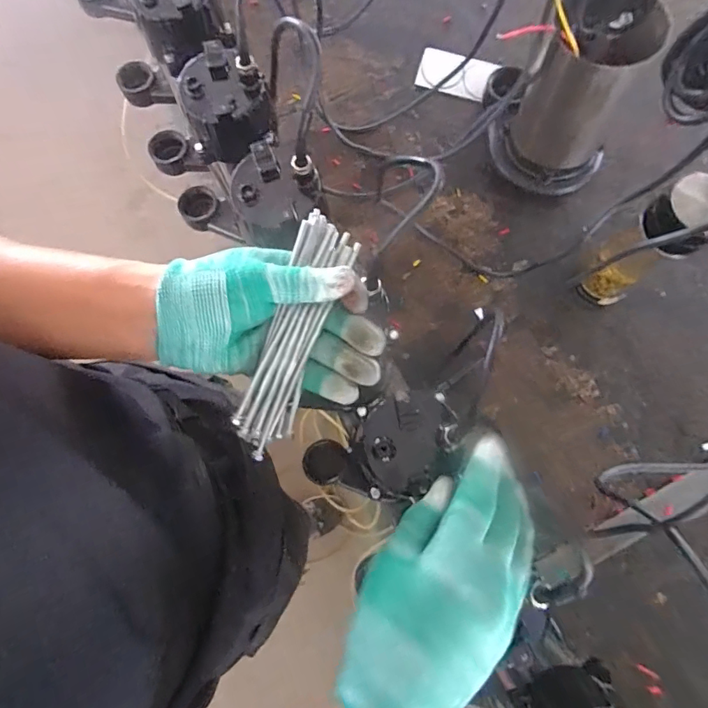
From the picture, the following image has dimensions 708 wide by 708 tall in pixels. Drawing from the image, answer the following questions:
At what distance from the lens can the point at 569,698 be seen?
363 mm

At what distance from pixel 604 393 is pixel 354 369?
1.485 feet

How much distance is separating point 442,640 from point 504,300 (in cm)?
48.3

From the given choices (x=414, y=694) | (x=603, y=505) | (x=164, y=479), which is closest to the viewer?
(x=414, y=694)

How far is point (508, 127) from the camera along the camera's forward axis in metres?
0.63

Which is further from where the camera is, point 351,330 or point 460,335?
point 460,335

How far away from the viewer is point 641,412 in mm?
599

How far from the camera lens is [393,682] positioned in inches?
9.48

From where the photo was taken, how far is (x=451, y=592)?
0.24 meters

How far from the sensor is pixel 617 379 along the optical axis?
61.2 centimetres

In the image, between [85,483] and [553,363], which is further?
[553,363]

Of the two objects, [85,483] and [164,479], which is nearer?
[85,483]

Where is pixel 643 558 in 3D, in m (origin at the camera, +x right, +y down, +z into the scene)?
(0.361, 0.255, 0.563)

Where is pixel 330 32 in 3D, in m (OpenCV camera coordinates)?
(-0.038, -0.510, 0.714)

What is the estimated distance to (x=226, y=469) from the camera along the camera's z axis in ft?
1.36

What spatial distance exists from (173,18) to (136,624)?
1.809ft

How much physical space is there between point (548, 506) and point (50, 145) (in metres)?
2.11

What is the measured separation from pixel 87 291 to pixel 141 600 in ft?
0.63

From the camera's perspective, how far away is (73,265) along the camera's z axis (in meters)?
0.31

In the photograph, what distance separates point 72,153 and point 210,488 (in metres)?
1.94

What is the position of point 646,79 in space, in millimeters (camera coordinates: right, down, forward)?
(390, -366, 600)

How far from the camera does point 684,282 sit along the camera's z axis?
24.71 inches

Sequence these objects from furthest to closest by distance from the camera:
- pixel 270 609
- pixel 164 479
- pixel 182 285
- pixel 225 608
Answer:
1. pixel 270 609
2. pixel 225 608
3. pixel 164 479
4. pixel 182 285
